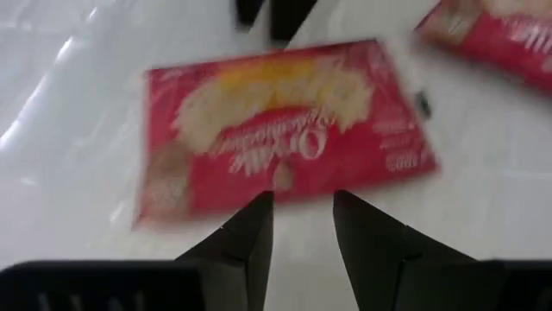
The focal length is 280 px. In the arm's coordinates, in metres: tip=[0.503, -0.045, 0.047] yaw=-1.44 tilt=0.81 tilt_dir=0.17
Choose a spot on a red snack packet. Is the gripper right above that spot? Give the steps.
Red snack packet: at (290, 122)
Spot straight below the gripper: (301, 228)
Error right in the image ≈ -0.005 m
Error up in the image ≈ 0.061 m
Image right, in the arm's axes = (cos(yaw), sin(yaw)) = (cos(-1.44), sin(-1.44)) = (0.130, -0.991)
Image up, in the arm's axes = (-sin(yaw), cos(yaw)) = (0.991, 0.130)
Move = error right * image right + error up * image up = -0.005 * (0.130, -0.991) + 0.061 * (0.991, 0.130) = (0.060, 0.013) m
Goal = tip + move = (0.503, -0.045) + (0.060, 0.013) = (0.563, -0.032) m
Distance to move = sqrt(0.060^2 + 0.013^2) = 0.061 m
Lined up (within 0.02 m)? 0.061 >= 0.02, so no
